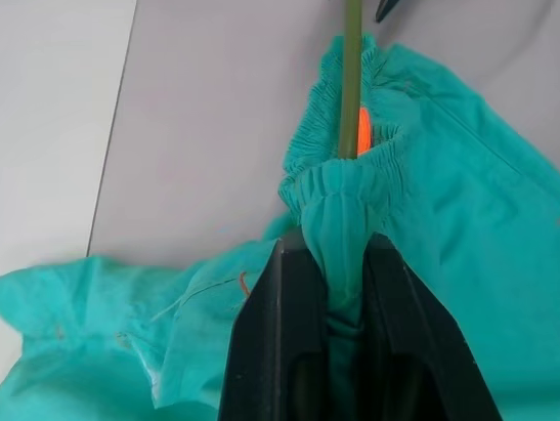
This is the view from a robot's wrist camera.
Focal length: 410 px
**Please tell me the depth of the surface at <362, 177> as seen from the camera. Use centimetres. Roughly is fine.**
8

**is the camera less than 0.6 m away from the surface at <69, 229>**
Yes

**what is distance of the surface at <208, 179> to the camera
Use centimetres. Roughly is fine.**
29

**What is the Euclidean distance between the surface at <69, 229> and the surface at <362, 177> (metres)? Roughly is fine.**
0.28

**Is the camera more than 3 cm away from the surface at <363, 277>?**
Yes

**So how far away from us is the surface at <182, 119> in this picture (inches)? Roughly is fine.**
12

